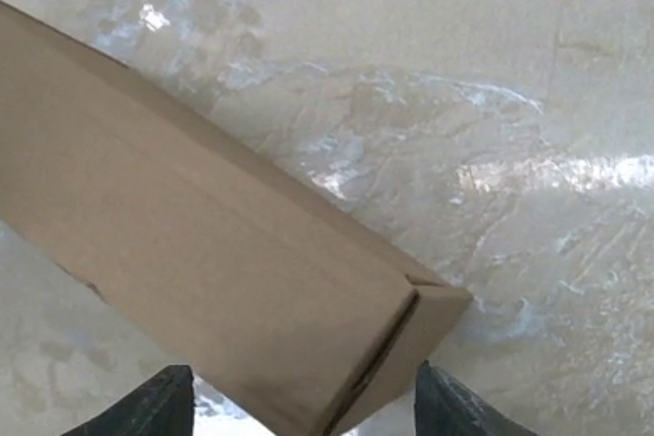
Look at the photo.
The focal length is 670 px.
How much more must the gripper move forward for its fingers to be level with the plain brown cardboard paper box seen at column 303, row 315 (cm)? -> approximately 2.0 cm
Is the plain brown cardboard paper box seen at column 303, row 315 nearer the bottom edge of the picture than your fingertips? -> no
